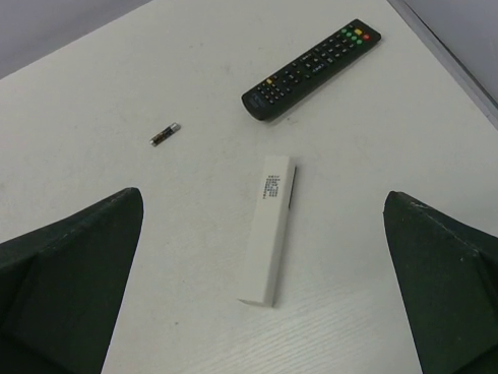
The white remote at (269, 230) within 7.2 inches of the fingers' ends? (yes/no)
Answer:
No
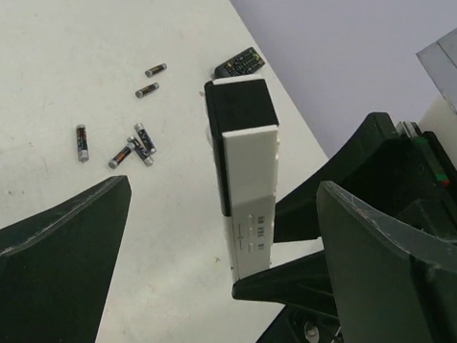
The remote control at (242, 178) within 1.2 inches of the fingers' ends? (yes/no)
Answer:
Yes
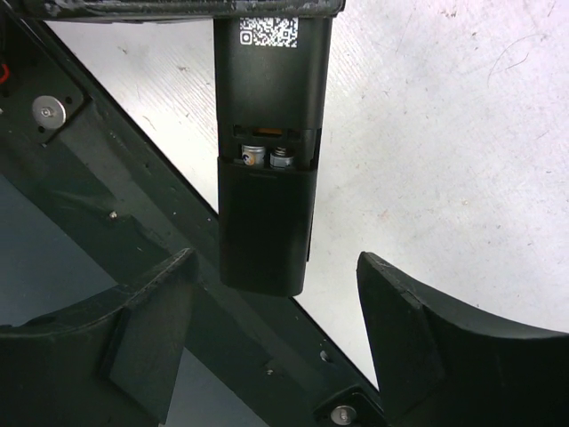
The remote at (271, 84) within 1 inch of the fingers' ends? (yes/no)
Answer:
No
